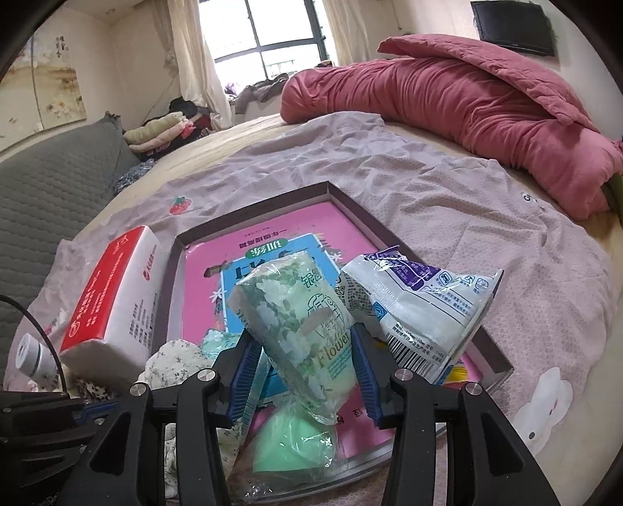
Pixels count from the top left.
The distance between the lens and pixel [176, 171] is 31.0 inches.
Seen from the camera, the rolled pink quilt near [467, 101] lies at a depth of 13.2 inches.
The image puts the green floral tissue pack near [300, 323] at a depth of 4.0 inches.
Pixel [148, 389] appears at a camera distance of 2.5 inches.
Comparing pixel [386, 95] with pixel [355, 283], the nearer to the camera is pixel [355, 283].
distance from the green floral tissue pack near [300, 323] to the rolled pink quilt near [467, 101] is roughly 22.0 inches
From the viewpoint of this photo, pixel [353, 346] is 4.4 inches away.
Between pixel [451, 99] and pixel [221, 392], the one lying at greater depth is pixel [451, 99].
